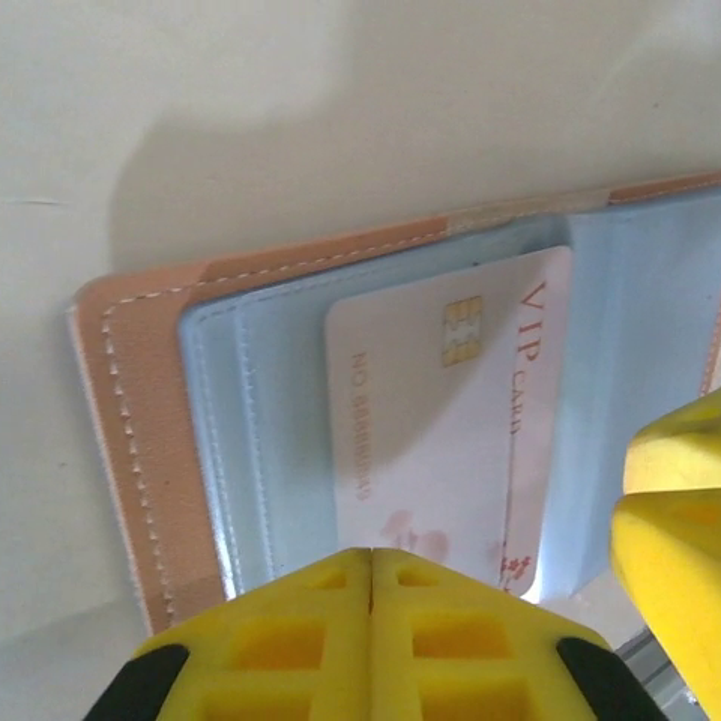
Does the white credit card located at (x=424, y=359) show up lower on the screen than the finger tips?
No.

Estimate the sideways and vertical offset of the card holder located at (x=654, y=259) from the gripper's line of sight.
You'd go 0.060 m to the right and 0.037 m up.

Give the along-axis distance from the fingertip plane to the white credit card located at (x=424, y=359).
Still 0.019 m.

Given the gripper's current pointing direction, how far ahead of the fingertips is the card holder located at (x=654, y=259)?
Still 0.053 m.

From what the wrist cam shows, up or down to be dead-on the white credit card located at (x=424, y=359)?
That's a move up.

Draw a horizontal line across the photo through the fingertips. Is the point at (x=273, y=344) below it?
No.

